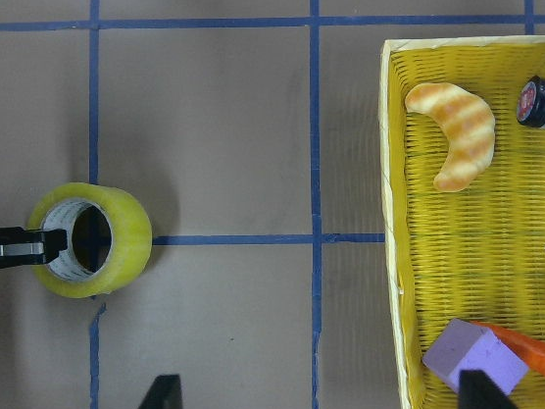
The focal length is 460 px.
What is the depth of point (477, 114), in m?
0.444
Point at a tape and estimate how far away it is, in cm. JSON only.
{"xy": [64, 276], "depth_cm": 45.6}
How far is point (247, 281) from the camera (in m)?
0.497
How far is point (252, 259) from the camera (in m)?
0.497
